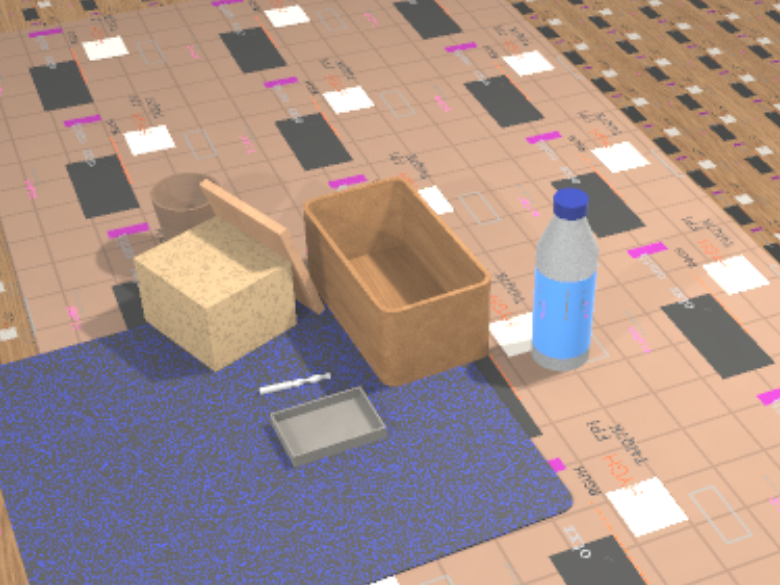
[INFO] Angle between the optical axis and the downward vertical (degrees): 52
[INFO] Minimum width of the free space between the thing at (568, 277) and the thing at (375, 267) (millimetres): 39
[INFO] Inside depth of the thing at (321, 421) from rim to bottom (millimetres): 10
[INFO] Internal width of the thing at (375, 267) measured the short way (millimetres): 101
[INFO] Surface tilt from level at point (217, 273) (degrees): 0
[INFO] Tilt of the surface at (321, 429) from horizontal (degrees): 0
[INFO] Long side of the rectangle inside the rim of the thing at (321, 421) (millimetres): 81
